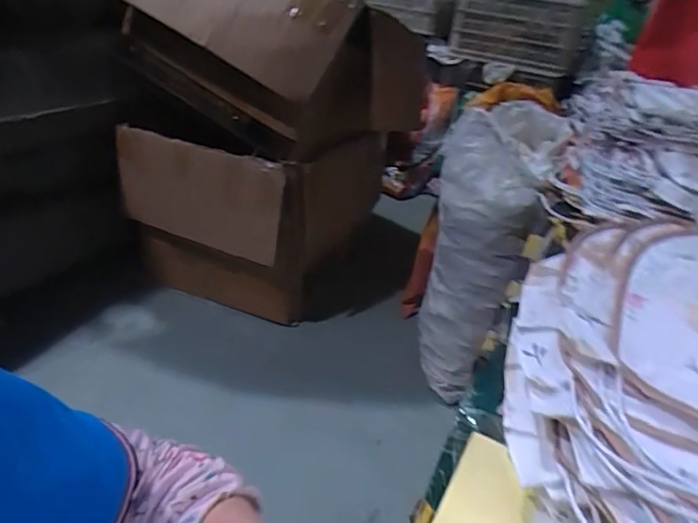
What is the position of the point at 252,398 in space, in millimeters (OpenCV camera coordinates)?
(-284, 403, 1546)

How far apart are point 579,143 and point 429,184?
1.51 meters

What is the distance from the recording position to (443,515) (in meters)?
0.43

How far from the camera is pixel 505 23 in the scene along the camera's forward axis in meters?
2.30

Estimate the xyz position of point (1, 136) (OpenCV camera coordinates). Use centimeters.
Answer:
(-100.3, -36.1, 151.4)

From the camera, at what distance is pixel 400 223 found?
7.765 ft

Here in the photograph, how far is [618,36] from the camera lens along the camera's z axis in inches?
87.57

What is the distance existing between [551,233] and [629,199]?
0.461 feet

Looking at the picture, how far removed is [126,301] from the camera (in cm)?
177.3

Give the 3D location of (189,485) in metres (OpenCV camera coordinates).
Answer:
(-0.105, 0.148, 0.345)

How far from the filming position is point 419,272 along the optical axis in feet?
5.83

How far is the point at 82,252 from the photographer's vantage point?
1689 millimetres

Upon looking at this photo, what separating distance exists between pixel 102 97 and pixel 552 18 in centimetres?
186.0

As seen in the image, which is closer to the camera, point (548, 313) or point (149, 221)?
point (548, 313)

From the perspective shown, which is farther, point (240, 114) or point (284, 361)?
point (284, 361)

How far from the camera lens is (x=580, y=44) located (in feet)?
8.35

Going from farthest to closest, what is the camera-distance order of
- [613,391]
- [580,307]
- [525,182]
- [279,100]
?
[279,100] > [525,182] > [580,307] > [613,391]

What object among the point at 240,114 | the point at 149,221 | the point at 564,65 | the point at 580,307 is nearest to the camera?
the point at 580,307

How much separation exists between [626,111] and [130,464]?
108.7 cm

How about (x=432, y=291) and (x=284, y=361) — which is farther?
(x=284, y=361)

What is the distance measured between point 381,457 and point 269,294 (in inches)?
24.86

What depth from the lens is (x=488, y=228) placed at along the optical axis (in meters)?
1.19

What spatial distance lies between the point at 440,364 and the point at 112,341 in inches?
38.55
